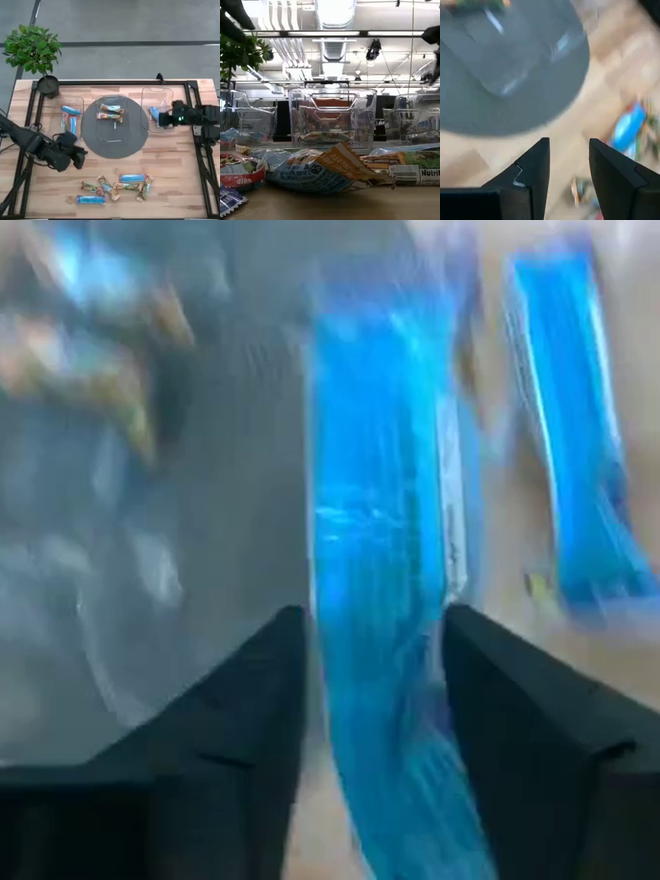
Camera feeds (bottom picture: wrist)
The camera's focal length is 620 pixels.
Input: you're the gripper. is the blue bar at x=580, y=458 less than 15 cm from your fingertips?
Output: Yes
